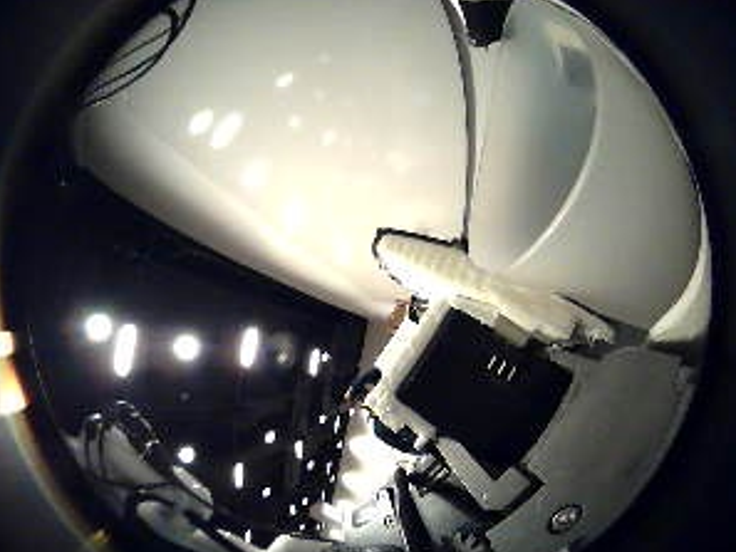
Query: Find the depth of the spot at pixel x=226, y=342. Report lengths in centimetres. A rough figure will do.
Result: 303 centimetres.
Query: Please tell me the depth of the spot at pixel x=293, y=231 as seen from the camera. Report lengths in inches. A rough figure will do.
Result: 58 inches.
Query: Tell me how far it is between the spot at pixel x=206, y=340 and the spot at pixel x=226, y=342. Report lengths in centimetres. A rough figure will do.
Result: 41 centimetres.
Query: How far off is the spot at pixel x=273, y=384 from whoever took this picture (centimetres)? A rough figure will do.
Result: 374 centimetres.
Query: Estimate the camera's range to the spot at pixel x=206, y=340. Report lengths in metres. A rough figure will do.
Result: 2.69 metres.
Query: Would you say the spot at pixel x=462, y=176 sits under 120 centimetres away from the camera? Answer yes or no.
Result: Yes.
